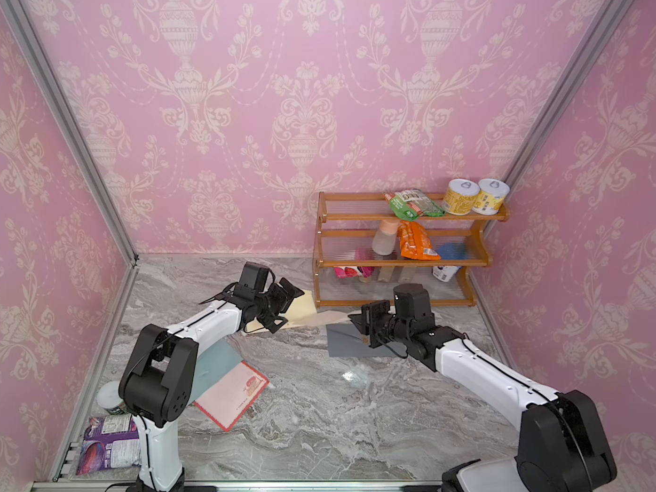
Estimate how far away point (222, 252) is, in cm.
125.9
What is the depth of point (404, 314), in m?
0.695
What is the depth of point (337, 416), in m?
0.877
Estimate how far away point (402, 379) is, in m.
0.939
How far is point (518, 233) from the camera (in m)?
1.008
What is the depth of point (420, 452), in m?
0.825
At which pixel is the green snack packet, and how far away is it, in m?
(410, 203), 0.892 m
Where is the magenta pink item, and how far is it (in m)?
(340, 271), 1.106 m
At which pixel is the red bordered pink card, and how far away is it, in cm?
(241, 386), 93.0 cm
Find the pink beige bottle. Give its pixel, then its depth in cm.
(383, 241), 100.0 cm
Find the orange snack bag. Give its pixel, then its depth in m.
(415, 243), 1.002 m
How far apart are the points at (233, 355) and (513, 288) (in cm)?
84.1
